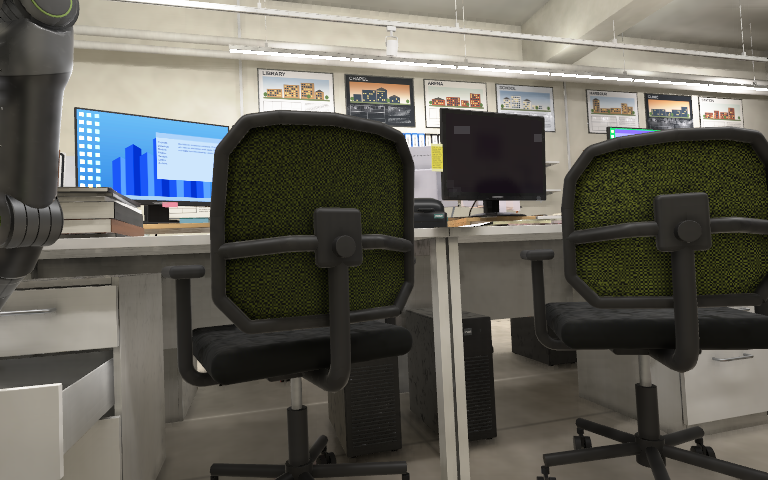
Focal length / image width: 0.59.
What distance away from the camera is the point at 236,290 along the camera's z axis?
35.74 inches

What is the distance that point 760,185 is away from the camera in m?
0.986

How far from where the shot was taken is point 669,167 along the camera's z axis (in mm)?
991

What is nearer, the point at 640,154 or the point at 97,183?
the point at 640,154

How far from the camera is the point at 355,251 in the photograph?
0.935 m

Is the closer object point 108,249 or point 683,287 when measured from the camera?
point 683,287

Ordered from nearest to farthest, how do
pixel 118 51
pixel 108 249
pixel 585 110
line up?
pixel 108 249 → pixel 118 51 → pixel 585 110

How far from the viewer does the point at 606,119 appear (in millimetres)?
6453

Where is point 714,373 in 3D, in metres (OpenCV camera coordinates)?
(1.125, 0.455, 1.568)

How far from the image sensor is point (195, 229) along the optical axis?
1.619m

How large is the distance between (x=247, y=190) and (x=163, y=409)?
1.066 meters

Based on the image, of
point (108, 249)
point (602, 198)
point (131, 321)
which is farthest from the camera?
point (131, 321)

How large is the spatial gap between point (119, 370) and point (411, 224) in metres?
0.784

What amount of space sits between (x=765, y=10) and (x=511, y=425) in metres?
7.280

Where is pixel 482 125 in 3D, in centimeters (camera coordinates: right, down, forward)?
(40.9, -47.5, 191.1)

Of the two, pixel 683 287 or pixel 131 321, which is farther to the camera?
pixel 131 321

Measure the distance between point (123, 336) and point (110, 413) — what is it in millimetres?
571

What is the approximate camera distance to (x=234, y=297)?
907mm

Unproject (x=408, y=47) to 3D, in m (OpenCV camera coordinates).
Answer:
(0.304, -2.392, 5.723)

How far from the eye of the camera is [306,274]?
94.9 cm

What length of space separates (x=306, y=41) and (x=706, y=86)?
514.8 cm

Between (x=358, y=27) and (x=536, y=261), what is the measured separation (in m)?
5.094

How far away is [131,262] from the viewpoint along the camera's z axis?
1.709 metres
